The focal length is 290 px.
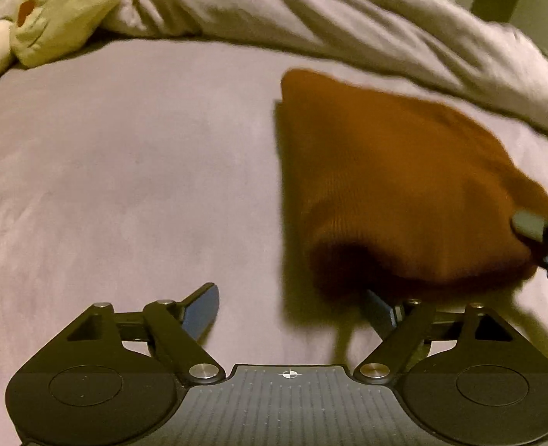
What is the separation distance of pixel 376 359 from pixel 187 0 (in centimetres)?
52.9

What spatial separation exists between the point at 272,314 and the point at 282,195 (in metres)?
0.099

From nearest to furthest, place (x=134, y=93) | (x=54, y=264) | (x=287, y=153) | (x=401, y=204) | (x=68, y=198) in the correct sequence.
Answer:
(x=401, y=204) → (x=54, y=264) → (x=68, y=198) → (x=287, y=153) → (x=134, y=93)

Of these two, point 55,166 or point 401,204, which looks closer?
point 401,204

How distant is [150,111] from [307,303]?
0.256 metres

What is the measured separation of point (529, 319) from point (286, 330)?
0.221m

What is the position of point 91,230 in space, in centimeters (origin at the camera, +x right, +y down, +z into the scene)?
(-14.1, 0.6, 19.2)

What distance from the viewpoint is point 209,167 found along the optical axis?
24.4 centimetres

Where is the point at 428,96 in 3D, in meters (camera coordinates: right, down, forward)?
(0.245, -0.202, 0.385)

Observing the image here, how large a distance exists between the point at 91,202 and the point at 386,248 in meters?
0.221

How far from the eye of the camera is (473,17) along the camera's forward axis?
341 mm

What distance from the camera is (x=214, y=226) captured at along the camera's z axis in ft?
0.693

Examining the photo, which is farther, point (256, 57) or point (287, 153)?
point (256, 57)

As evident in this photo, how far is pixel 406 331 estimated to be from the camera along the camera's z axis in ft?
0.254

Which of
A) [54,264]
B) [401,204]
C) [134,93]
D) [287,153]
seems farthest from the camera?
[134,93]

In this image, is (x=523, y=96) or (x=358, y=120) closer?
(x=358, y=120)

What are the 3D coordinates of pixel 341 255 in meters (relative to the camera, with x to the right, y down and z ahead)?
(0.033, 0.016, 0.140)

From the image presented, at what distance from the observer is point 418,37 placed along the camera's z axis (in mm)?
369

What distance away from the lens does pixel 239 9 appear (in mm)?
368

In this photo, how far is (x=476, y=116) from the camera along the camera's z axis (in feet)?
1.254

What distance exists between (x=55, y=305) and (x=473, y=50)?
2.103ft

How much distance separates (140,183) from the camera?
0.225 m

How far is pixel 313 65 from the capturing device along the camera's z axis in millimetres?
389
